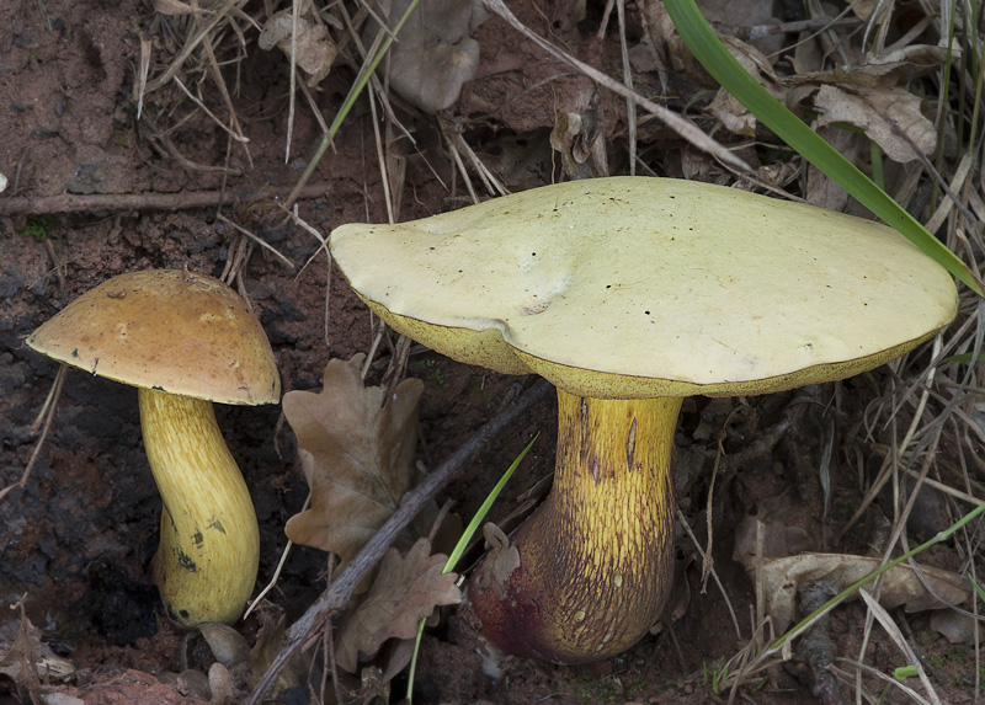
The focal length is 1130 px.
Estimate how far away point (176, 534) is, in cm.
27.0
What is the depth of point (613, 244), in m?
0.216
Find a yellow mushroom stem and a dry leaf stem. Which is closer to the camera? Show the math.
Yellow mushroom stem: pixel (590, 539), depth: about 24.1 cm
Dry leaf stem: pixel (387, 538), depth: about 26.5 cm
Compare the depths: 24.1 < 26.5
Closer to the camera: yellow mushroom stem
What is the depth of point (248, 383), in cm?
25.2
